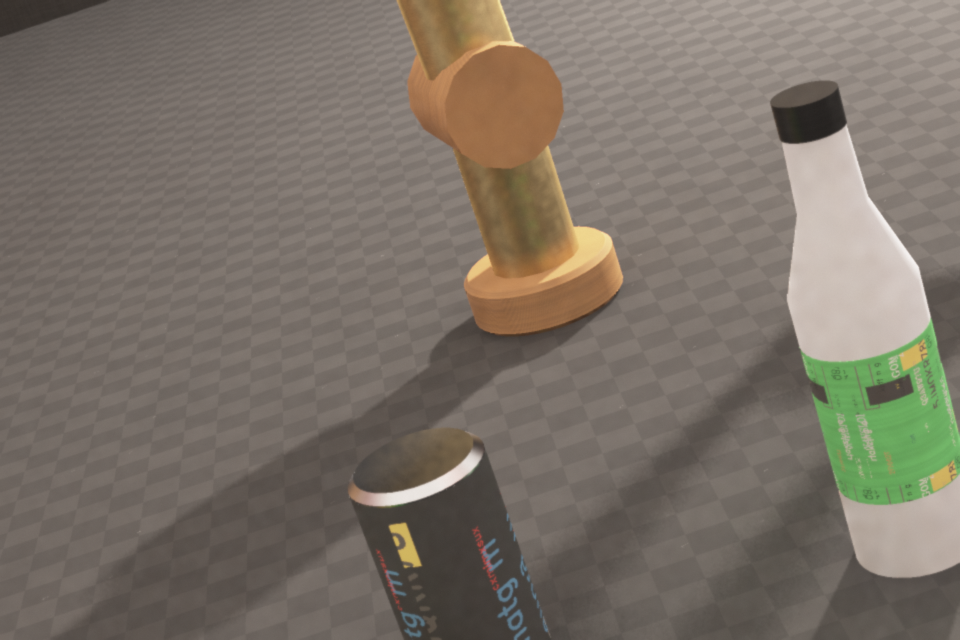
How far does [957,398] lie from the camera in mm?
1022

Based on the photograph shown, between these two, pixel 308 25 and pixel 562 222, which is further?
pixel 308 25

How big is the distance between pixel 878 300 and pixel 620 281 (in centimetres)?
48.4

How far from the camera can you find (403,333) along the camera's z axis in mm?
1359

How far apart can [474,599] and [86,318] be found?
0.84 meters

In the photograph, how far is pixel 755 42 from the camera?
175.3 centimetres

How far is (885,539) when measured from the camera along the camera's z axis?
0.88 m

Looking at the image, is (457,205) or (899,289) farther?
(457,205)

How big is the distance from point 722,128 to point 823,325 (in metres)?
0.74

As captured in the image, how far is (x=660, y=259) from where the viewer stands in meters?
1.34

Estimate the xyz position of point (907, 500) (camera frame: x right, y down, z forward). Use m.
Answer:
(0.195, 0.082, 0.863)

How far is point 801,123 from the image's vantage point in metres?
0.81

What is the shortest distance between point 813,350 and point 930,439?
0.07 meters

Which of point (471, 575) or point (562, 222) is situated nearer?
point (471, 575)

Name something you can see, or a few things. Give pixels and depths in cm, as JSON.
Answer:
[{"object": "bottle", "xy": [868, 350], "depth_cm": 83.5}]

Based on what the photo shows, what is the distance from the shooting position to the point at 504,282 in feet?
4.23

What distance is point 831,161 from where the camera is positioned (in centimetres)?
81.8

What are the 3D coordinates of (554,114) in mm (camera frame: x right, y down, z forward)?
(49, -134, 1241)
